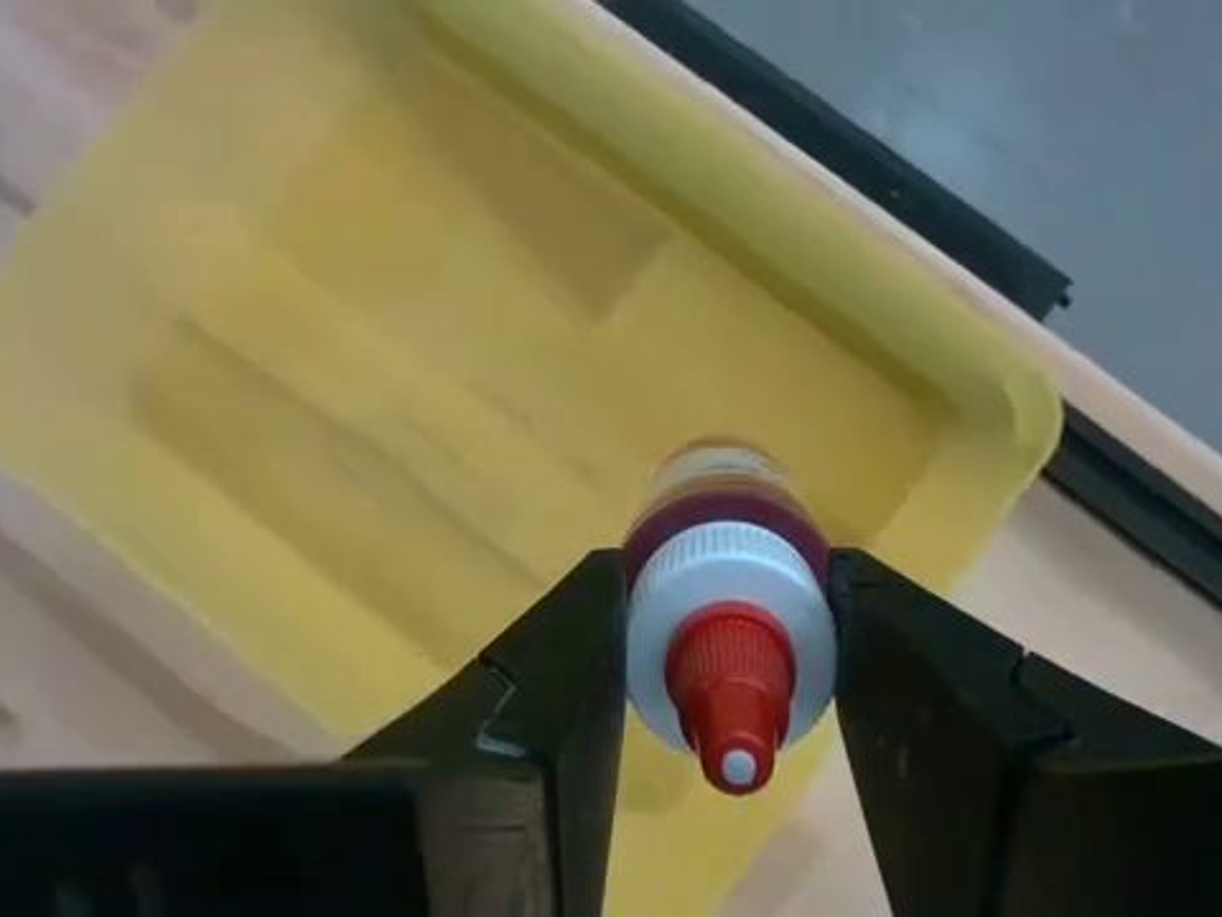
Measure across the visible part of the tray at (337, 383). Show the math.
Real size ~ 23.0 cm
Opposite edges: (268, 678), (720, 117)
Size in pixels = sqrt((720 - 268)**2 + (678 - 117)**2) = 720 px
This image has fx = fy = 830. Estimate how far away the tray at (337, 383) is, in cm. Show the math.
Distance from the camera = focal length * real size / size in pixels = 830 * 23.0 / 720 = 26.5 cm
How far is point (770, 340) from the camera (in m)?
0.283
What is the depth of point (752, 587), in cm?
9.8
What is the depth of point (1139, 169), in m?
1.146
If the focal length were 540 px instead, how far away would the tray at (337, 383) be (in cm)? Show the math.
Distance from the camera = focal length * real size / size in pixels = 540 * 23.0 / 720 = 17.2 cm
